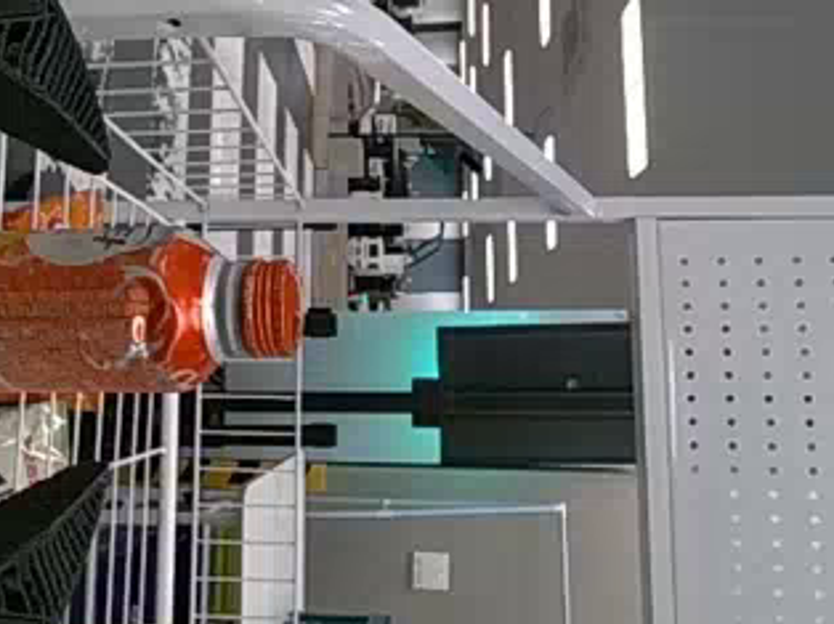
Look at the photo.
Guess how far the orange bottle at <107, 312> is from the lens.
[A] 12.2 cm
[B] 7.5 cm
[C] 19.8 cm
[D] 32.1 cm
C
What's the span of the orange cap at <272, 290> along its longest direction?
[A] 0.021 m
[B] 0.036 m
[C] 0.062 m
B
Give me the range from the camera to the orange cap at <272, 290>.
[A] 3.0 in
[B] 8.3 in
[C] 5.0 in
B
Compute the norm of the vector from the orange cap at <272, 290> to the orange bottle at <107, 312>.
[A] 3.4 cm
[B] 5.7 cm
B
